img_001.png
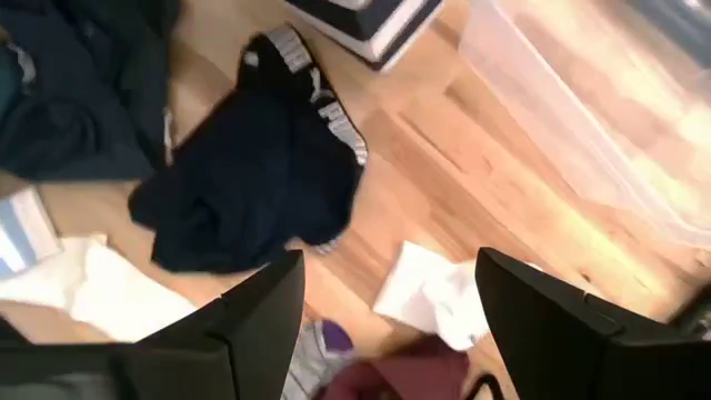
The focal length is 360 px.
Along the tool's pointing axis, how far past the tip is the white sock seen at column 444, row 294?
216 mm
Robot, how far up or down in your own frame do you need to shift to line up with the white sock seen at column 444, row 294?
Down by 165 mm
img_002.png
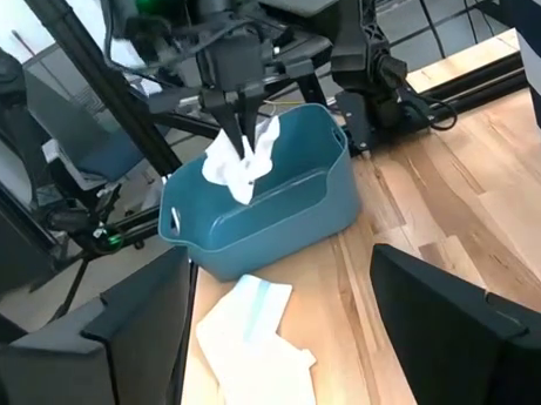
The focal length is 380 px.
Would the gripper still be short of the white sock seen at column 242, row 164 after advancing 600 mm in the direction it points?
No
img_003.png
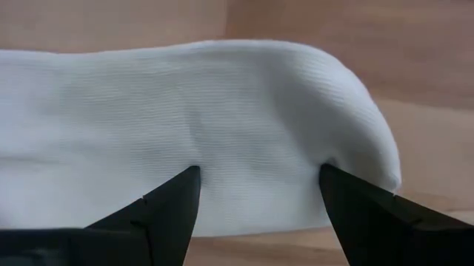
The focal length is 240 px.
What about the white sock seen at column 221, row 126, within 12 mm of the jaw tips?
No
